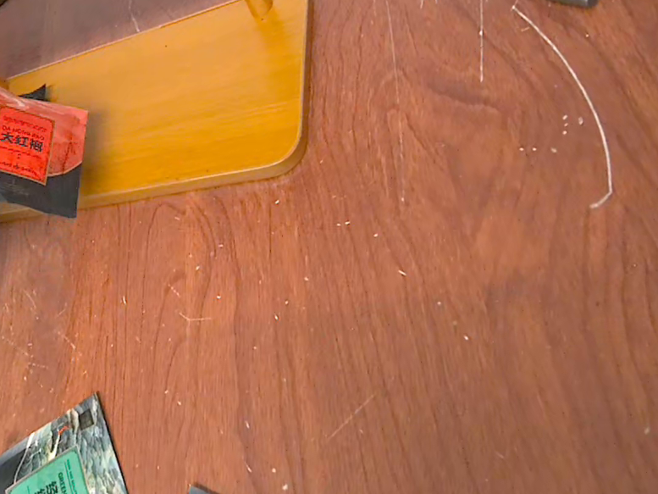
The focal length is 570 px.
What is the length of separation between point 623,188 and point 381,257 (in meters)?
0.096

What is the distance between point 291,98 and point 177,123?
2.96 inches

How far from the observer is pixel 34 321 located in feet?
1.078

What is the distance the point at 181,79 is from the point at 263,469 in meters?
0.241

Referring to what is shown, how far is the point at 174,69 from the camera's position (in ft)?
1.260

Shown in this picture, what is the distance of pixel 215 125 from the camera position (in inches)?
13.71

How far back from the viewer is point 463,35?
1.131 feet

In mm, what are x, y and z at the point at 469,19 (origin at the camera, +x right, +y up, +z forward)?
(68, 114, 348)

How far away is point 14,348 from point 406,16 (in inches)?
11.88

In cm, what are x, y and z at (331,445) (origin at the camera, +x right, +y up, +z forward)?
(-0.2, -8.0, 26.1)

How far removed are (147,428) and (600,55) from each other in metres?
0.272

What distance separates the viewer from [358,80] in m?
0.349

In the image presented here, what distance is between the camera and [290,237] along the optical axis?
31.2cm

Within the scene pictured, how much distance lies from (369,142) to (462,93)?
49mm

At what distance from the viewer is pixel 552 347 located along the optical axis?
0.264 m

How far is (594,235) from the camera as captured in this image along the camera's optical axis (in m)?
0.280

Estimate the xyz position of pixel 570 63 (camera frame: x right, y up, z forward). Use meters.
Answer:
(0.105, 0.081, 0.320)

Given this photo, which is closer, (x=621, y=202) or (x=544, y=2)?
(x=621, y=202)

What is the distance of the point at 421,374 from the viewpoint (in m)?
0.268

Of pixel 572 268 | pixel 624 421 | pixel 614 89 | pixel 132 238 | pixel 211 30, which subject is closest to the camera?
pixel 624 421

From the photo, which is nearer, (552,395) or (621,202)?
(552,395)

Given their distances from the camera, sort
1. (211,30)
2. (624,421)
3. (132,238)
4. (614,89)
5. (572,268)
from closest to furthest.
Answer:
(624,421)
(572,268)
(614,89)
(132,238)
(211,30)
